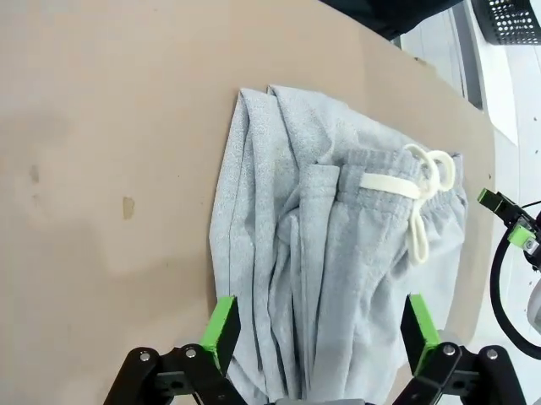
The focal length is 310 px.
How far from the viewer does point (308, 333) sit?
187 millimetres

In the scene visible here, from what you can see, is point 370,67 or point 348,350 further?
point 370,67

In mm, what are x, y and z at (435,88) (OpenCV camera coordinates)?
(239, -171, 374)

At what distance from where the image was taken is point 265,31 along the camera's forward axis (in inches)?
8.01

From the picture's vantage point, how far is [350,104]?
0.860 feet

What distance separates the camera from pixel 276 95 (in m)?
0.21

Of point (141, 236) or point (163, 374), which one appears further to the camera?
point (141, 236)

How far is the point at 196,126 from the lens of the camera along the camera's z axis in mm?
181

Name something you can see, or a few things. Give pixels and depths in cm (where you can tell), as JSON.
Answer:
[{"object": "off-white drawstring", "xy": [418, 190]}, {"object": "training pants", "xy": [338, 254], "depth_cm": 18.4}]

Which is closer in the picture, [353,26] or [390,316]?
[390,316]

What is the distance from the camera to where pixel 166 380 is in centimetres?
8.7

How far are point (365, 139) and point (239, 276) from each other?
0.507 ft

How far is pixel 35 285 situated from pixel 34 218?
38 millimetres

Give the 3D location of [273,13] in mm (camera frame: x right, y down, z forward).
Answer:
(3, -150, 207)

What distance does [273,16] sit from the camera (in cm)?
20.7

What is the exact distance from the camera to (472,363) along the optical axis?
0.250 ft

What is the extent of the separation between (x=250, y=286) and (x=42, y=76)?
0.18 meters

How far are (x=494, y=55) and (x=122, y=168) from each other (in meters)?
1.08
